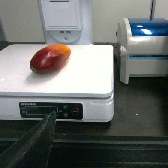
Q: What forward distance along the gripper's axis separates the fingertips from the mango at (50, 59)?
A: Approximately 27.0 centimeters.
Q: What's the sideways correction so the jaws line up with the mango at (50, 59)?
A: 13.9 centimeters to the left.
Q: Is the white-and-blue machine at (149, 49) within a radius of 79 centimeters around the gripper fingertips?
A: Yes.
